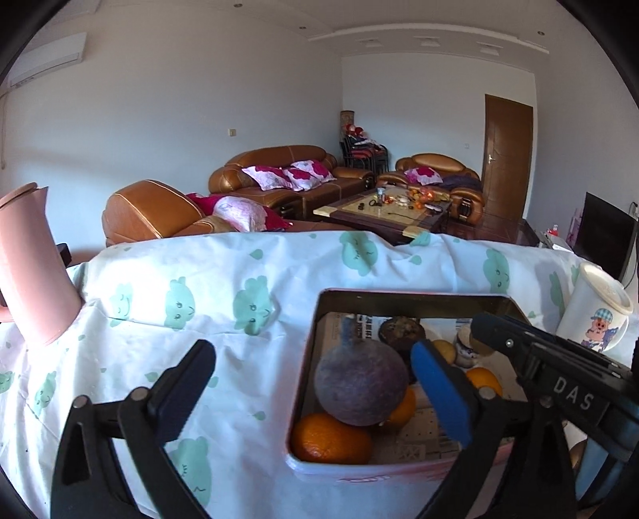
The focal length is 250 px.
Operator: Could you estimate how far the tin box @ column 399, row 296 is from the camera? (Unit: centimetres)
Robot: around 20.8cm
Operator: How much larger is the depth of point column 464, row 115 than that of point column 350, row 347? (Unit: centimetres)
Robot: around 269.9cm
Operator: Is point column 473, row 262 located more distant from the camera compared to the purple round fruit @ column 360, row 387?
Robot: yes
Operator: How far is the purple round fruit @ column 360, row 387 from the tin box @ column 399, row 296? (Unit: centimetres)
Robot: around 12.4cm
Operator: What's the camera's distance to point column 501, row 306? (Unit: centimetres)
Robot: around 19.8cm
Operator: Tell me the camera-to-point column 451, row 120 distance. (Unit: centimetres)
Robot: around 299.0cm
